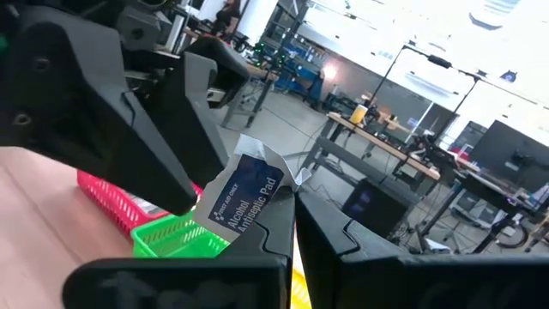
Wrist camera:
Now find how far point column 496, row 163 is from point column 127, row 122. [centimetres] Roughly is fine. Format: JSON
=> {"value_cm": 348}
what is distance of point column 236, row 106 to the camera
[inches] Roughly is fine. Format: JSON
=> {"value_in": 146}
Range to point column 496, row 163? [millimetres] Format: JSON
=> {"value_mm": 2737}
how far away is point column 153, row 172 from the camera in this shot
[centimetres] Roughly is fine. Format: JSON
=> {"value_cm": 10}
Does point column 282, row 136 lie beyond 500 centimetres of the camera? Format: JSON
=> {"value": false}
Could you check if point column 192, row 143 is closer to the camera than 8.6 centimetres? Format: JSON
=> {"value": false}
